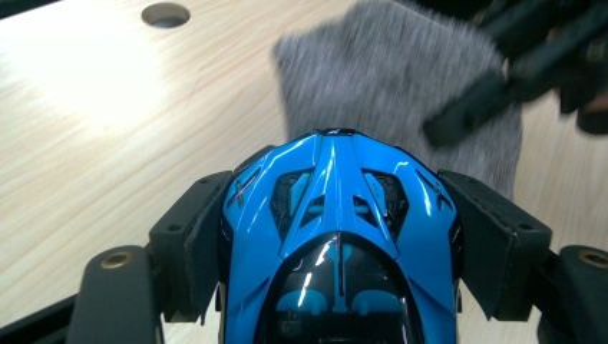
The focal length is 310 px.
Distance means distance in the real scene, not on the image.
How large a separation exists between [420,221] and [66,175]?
0.795 ft

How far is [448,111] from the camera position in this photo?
136 millimetres

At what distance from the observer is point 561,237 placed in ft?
0.825

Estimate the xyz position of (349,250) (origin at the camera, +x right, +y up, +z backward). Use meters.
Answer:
(0.011, -0.018, -0.070)

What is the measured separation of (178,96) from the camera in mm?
274

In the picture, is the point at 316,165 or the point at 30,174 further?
the point at 30,174

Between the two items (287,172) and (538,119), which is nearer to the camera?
(287,172)

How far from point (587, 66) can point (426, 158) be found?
2.67 inches

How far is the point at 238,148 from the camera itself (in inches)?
9.94

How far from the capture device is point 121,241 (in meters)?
0.198

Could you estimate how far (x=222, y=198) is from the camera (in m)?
0.083

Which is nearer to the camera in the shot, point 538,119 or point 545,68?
point 545,68

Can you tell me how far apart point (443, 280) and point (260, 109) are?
235 millimetres

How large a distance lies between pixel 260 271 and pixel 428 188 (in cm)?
4.5

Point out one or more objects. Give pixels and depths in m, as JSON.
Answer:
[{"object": "blue toy car", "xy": [337, 237], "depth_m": 0.071}, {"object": "grey cloth", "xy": [400, 92], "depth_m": 0.137}]

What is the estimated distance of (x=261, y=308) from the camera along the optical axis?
0.070 m

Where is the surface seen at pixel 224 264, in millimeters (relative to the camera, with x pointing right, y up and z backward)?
(-19, -23, -76)

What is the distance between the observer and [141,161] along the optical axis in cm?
23.3
